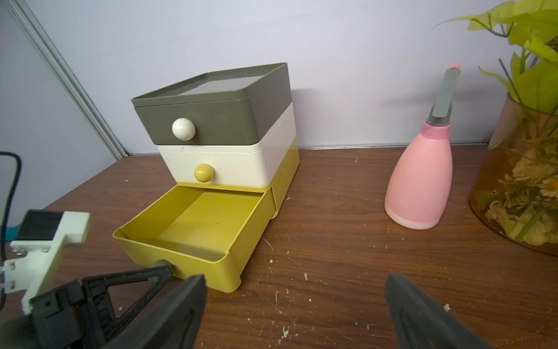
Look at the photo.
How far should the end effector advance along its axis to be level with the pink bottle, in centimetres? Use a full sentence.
Along where the gripper points, the separation between its tips and the pink bottle is 17.9 cm.

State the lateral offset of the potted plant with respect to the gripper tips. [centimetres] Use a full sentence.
Measured left/right from the fingertips, the potted plant sits 29.9 cm right.

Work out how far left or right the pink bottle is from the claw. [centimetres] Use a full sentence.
The lateral offset of the pink bottle from the gripper fingertips is 18.2 cm right.

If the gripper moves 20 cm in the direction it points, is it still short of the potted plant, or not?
No

